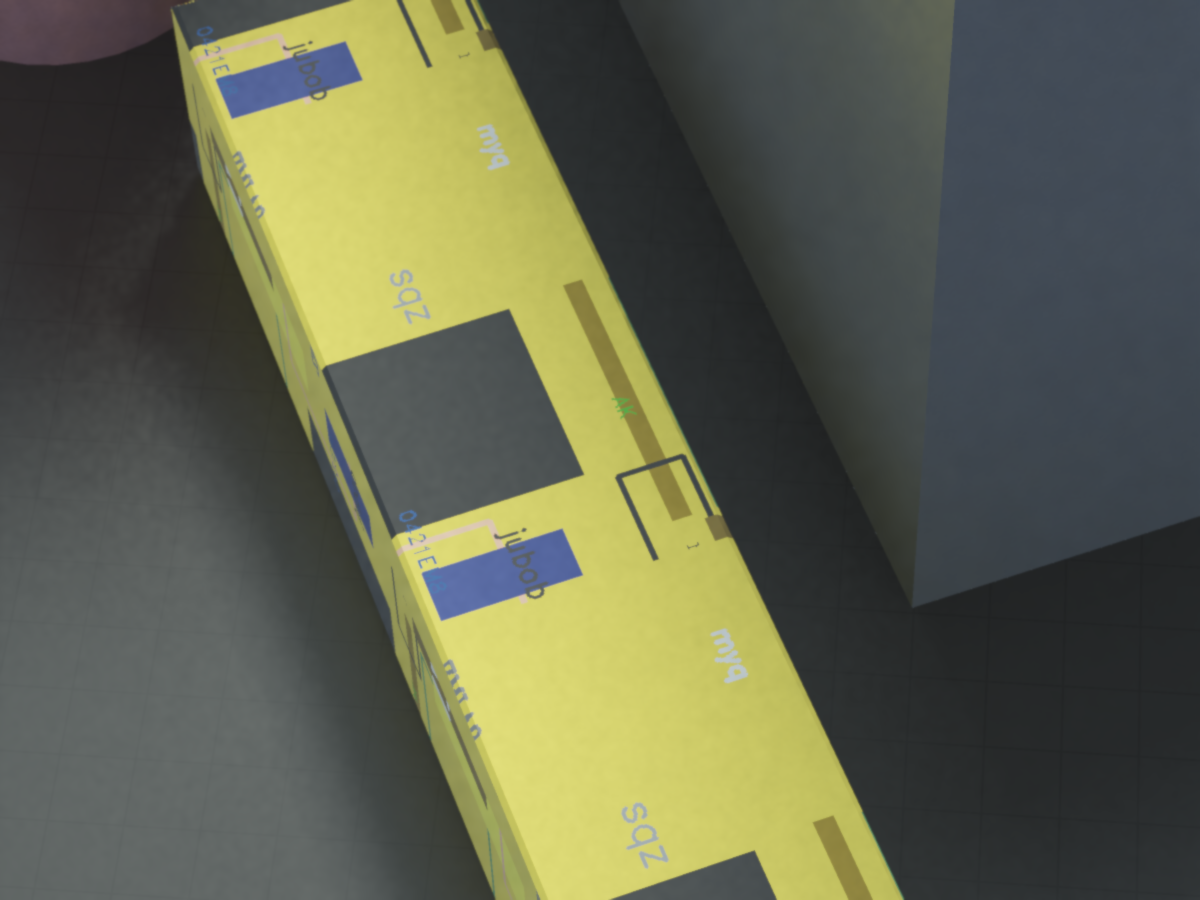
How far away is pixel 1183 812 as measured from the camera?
0.570 meters

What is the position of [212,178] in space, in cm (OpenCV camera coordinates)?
(-6.0, -4.2, 62.7)

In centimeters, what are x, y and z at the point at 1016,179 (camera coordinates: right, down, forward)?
(5.3, -3.5, 51.6)

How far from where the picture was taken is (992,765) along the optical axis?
57.6 centimetres

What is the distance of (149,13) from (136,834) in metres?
0.149

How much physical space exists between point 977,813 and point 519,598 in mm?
76

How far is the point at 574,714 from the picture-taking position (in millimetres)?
536

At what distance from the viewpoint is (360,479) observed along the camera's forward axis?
56.6cm

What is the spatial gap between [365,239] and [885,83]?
95 mm

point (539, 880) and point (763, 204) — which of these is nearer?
point (539, 880)

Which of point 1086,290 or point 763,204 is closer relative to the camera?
point 1086,290

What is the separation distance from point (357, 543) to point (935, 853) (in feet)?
0.316

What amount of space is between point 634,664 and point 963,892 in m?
0.062

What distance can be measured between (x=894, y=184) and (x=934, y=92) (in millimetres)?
32

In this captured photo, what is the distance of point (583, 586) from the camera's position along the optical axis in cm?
54.7

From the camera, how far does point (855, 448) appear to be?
0.596 meters

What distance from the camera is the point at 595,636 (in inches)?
21.37

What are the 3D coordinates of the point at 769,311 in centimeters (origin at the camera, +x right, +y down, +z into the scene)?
(2.6, -2.1, 62.3)

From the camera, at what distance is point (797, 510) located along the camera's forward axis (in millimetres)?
602

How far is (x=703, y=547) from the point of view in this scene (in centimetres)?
55.1

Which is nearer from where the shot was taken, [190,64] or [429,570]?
[429,570]
